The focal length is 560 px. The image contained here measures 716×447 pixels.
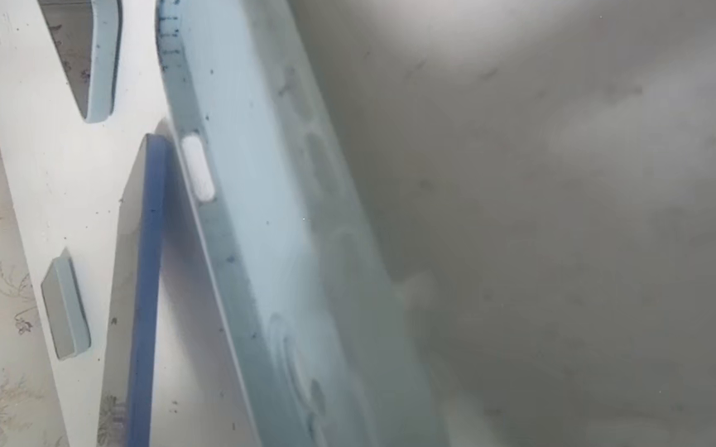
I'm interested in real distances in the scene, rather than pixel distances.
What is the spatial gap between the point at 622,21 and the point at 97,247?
33.6 centimetres

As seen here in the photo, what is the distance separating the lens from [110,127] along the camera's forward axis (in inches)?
10.59

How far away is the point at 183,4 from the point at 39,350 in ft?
2.332

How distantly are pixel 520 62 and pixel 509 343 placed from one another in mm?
46

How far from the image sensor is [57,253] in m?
0.468

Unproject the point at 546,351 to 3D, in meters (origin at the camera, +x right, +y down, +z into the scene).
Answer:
(0.030, 0.019, 0.101)

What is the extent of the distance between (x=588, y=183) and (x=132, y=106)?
8.00 inches

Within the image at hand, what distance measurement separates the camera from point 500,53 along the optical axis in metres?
0.092

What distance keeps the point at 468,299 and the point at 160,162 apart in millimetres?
132

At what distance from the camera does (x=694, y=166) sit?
7.7 centimetres

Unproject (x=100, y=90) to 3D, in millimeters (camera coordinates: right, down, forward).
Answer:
(-122, -59, 244)

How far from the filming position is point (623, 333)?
0.090 meters

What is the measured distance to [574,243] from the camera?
9.2 centimetres

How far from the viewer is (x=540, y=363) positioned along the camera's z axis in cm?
10.3

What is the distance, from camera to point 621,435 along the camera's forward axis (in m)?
0.095

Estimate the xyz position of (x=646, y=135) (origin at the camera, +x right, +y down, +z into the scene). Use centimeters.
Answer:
(3.7, -1.2, 8.0)

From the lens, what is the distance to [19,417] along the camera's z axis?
68.1cm
